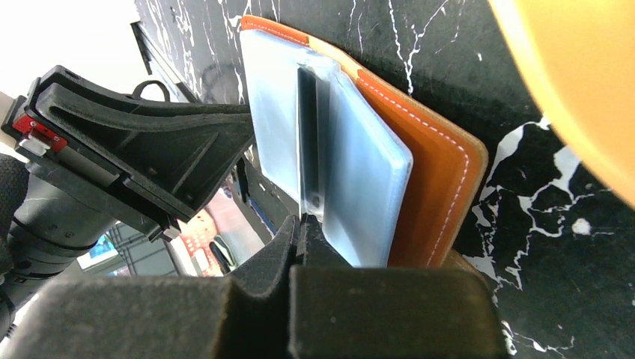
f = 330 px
**Is it the case that the point at (286,161) lies farther from the camera than the point at (567,224)?**
Yes

**Is it the case that the point at (40,39) lies farther from the camera than the point at (490,253)?**
Yes

**Is it the case that the point at (130,41) lies farther from the camera than the point at (87,93)?**
Yes

**At what distance from the camera does the point at (306,167) appear?**
I'd say 14.8 centimeters.

**I want to know how far the point at (306,167) is from the point at (490,253).**
Somewhere around 8.1 centimeters.

